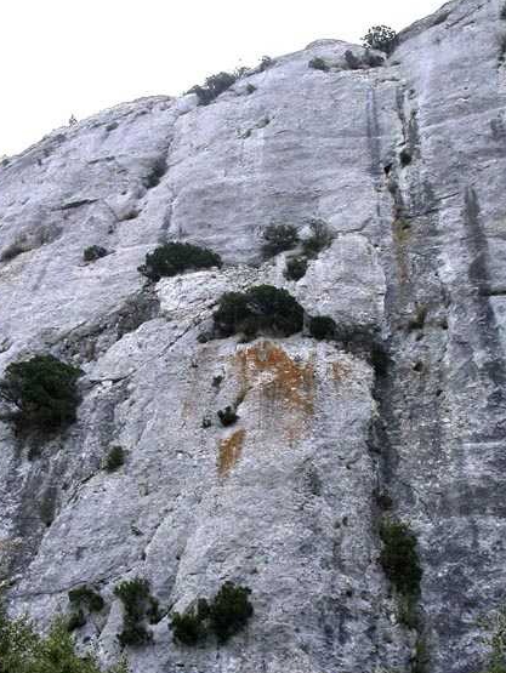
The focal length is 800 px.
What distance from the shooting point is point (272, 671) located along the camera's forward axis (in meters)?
17.3

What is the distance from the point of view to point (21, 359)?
30.0 meters

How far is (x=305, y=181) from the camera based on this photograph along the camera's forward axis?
1361 inches

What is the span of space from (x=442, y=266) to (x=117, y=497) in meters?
13.4

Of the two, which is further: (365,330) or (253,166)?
(253,166)

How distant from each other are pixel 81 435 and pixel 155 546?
243 inches

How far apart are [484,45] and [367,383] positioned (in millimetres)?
22428

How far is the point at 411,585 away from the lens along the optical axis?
19450mm

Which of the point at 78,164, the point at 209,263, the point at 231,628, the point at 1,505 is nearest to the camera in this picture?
the point at 231,628

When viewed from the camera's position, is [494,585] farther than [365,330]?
No

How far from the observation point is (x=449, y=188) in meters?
30.7

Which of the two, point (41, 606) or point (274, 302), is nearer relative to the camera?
point (41, 606)

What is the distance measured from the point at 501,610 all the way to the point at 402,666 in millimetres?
2550

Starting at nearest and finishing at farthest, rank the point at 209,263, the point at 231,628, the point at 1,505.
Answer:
the point at 231,628, the point at 1,505, the point at 209,263

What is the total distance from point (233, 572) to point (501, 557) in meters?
6.48

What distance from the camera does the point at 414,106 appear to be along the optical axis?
3698 centimetres

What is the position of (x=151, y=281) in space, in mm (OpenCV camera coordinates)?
(-4015, -2151, 31470)

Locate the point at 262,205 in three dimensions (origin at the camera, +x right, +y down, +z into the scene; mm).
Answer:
(413, -5580, 34003)

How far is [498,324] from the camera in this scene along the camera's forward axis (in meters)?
24.2

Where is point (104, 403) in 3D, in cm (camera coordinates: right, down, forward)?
(-495, 223, 2670)

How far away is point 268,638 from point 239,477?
486 centimetres

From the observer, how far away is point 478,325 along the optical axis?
24.5 metres

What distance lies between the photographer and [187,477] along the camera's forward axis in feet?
73.9
